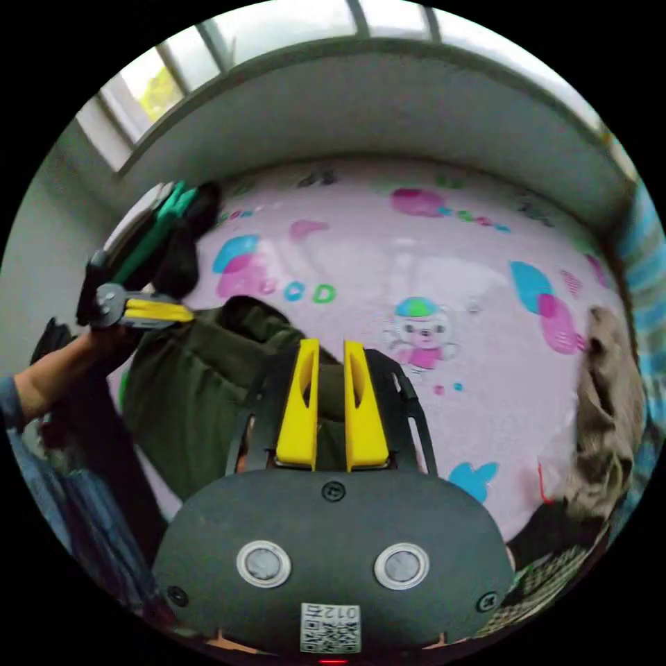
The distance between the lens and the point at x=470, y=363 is 21.2 centimetres.
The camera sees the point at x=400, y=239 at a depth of 29.2 centimetres.
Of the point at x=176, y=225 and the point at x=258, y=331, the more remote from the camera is the point at x=176, y=225.
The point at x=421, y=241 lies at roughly 28.5 centimetres from the camera.
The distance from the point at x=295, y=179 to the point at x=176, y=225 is 32.9 centimetres.
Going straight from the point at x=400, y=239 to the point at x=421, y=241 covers 3.6 centimetres.
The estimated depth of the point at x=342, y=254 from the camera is 30.0 centimetres.
